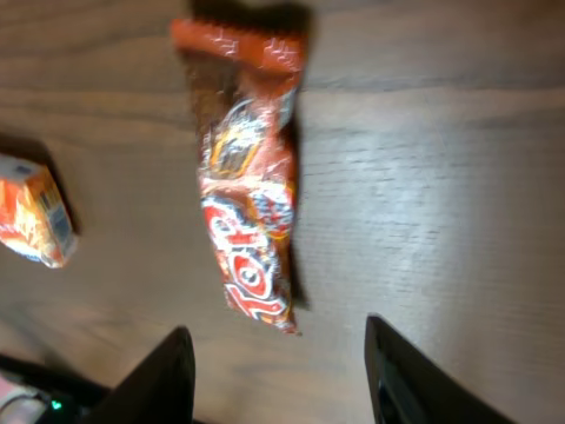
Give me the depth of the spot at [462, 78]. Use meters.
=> 0.130 metres
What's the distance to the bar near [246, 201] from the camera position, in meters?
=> 0.171 metres
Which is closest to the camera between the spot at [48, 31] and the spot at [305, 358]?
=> the spot at [48, 31]
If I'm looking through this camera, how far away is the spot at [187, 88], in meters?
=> 0.170 metres
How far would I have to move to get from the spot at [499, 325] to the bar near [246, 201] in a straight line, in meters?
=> 0.142 metres
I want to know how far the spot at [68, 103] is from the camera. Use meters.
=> 0.201 metres
